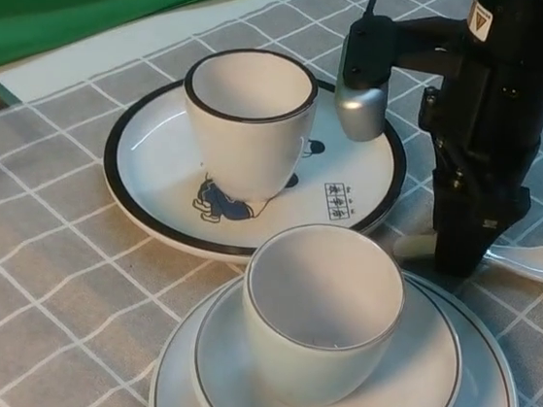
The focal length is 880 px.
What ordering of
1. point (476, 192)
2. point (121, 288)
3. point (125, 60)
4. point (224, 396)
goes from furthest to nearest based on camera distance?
point (125, 60) → point (121, 288) → point (476, 192) → point (224, 396)

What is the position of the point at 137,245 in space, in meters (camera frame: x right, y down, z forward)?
(-0.078, 0.025, 0.539)

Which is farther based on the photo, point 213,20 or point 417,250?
point 213,20

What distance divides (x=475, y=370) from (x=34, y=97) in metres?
0.371

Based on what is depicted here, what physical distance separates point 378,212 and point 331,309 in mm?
123

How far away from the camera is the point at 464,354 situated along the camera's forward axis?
1.505 feet

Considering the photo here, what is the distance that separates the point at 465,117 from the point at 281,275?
129mm

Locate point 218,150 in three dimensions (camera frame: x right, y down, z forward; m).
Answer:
(-0.030, -0.031, 0.521)

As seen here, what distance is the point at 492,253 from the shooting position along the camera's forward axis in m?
0.525

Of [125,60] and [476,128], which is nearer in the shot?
[476,128]

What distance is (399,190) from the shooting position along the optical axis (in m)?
0.550

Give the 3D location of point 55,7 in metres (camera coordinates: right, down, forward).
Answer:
(-0.157, -0.145, 0.688)

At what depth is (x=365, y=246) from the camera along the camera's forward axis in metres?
0.416

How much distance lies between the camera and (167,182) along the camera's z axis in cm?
57.3

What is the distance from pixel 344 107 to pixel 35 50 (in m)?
0.303

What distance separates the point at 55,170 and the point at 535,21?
324 mm

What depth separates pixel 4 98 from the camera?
64.5 cm

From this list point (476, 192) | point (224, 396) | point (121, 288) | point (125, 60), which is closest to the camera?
point (224, 396)

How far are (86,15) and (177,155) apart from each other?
6.97 inches

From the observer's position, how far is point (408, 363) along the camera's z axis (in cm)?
44.5

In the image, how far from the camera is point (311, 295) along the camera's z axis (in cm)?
42.5

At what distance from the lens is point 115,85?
0.662m
